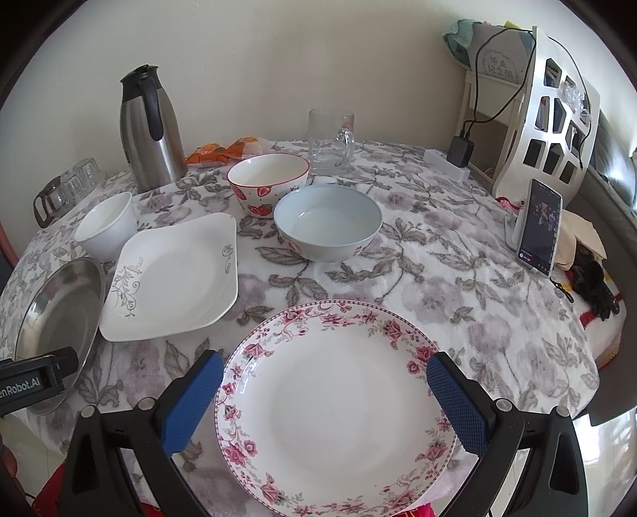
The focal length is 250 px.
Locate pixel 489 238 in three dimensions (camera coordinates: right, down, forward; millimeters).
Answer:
(263, -66, 320)

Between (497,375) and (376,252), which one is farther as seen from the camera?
(376,252)

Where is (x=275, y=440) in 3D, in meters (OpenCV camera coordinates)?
(-0.035, 0.119, 0.152)

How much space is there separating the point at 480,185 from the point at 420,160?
0.523 ft

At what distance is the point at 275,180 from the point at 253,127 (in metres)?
0.320

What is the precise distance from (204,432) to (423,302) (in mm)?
241

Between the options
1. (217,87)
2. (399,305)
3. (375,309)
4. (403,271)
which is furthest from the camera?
(217,87)

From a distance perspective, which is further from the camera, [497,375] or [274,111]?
[274,111]

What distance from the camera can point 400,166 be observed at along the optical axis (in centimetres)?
46.3

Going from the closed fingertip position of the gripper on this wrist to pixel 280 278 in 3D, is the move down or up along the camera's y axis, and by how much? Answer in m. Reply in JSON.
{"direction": "up", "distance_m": 0.038}

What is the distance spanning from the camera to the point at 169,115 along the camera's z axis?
0.322m

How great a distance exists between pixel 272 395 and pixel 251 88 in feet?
2.134

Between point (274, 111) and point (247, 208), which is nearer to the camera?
point (247, 208)

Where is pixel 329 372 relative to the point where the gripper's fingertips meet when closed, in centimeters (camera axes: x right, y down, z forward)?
(0.4, 3.8, 6.1)

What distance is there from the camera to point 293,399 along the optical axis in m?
0.175

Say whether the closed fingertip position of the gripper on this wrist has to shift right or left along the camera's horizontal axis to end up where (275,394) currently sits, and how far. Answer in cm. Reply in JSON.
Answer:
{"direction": "left", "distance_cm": 3.9}

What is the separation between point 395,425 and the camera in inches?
6.29

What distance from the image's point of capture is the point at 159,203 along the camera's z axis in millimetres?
351

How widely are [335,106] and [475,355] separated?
62.7 cm

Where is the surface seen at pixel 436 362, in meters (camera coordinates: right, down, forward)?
(0.050, 0.036, 0.094)

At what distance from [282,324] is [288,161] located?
0.260 metres

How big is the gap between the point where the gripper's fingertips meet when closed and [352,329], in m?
0.083

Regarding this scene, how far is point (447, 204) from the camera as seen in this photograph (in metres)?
0.375

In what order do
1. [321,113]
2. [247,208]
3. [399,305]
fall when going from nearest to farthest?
[399,305] → [247,208] → [321,113]

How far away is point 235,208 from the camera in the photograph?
13.38 inches

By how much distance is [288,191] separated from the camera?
11.32 inches

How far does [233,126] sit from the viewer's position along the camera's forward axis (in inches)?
20.49
